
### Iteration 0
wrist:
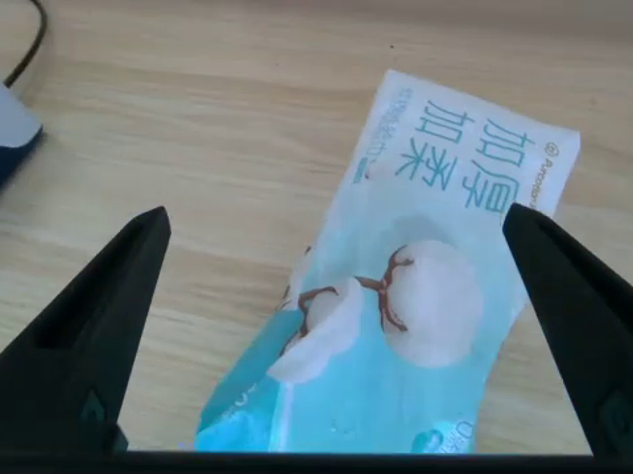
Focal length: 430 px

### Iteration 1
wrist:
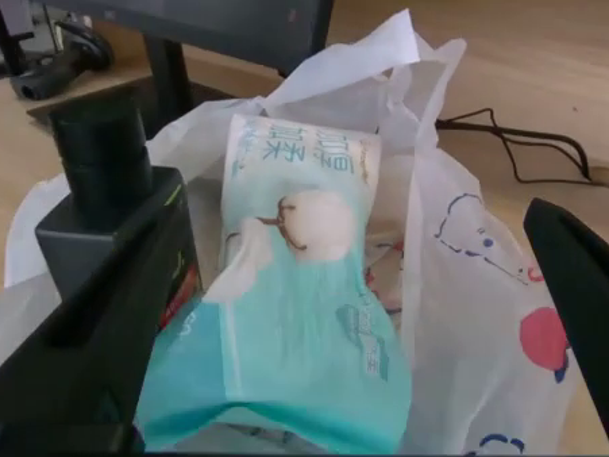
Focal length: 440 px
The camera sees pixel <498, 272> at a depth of 17.2 cm.
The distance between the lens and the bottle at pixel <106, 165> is 14.8 cm.
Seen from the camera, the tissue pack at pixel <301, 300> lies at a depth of 16.2 cm.
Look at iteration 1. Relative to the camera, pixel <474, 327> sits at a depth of 16.1 cm.
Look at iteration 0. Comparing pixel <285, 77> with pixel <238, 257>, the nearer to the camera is pixel <238, 257>.
